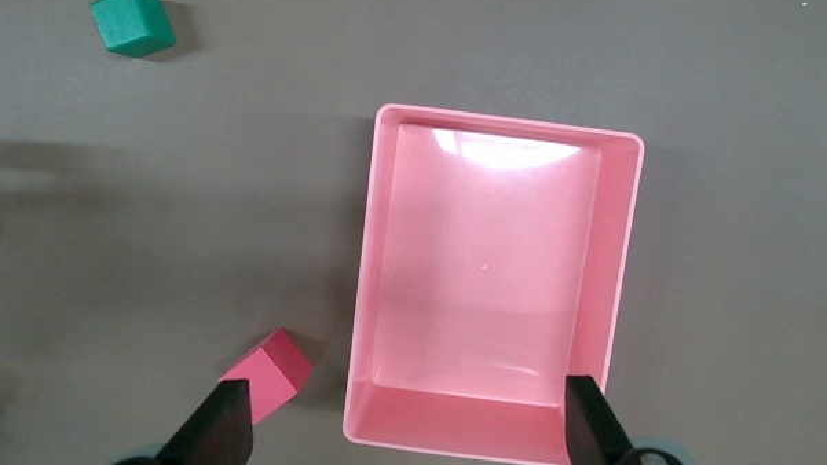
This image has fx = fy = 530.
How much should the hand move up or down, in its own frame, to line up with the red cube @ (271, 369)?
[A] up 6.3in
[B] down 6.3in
[B]
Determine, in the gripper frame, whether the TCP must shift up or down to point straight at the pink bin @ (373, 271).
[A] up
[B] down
[B]
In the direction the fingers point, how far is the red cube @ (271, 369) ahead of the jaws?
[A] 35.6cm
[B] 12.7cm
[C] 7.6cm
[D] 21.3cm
[A]
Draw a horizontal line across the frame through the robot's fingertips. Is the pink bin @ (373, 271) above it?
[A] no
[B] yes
[B]
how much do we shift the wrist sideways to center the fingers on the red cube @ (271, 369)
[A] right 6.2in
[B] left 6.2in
[B]
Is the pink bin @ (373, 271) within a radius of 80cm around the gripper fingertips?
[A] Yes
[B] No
[A]
